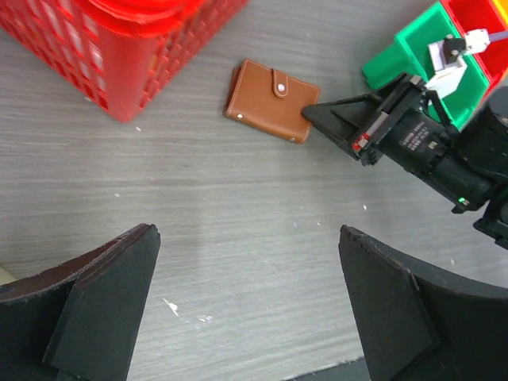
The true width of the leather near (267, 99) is 9.1 centimetres.
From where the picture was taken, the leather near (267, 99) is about 36.8 centimetres away.
